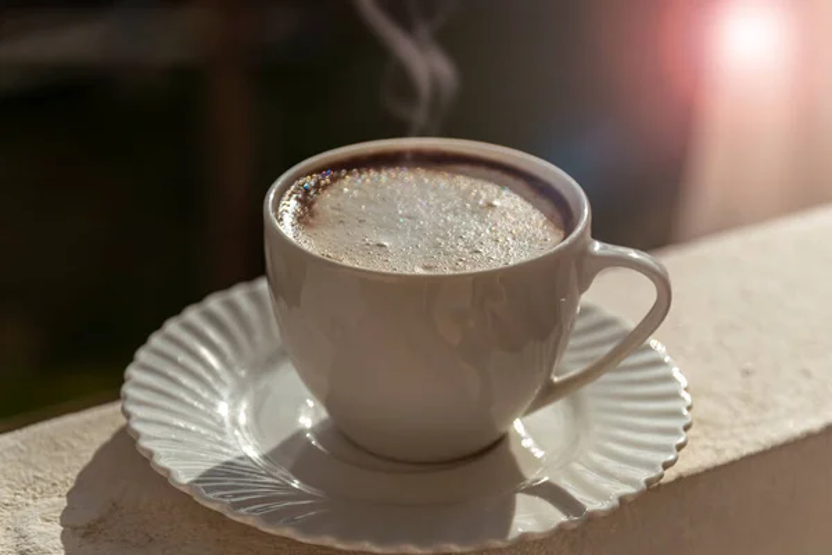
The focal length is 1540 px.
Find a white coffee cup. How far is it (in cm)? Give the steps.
Pixel: (441, 325)
Edge pixels: (283, 339), (669, 303)
Size in pixels = √((669 − 283)² + (339 − 303)²) = 388 px
Real size ≈ 9.4 cm
Distance from the camera = focal length × real size / size in pixels = 1540 × 9.4 / 388 = 37.3 cm
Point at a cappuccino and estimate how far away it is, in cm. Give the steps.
Pixel: (422, 218)
Edge pixels: (278, 212), (563, 224)
Size in pixels = √((563 − 278)² + (224 − 212)²) = 285 px
Real size ≈ 7.5 cm
Distance from the camera = focal length × real size / size in pixels = 1540 × 7.5 / 285 = 40.5 cm
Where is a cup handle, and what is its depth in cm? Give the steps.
Pixel: (633, 339)
Edge pixels: (529, 412), (645, 253)
Size in pixels = √((645 − 529)² + (412 − 253)²) = 197 px
Real size ≈ 5.0 cm
Distance from the camera = focal length × real size / size in pixels = 1540 × 5.0 / 197 = 39.1 cm
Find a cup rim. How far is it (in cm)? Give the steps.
Pixel: (444, 146)
Edge pixels: (266, 193), (588, 201)
Size in pixels = √((588 − 266)² + (201 − 193)²) = 322 px
Real size ≈ 8.7 cm
Distance from the camera = focal length × real size / size in pixels = 1540 × 8.7 / 322 = 41.6 cm
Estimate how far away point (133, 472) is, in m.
0.400
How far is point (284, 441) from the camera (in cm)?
39.6
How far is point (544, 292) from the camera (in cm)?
37.5
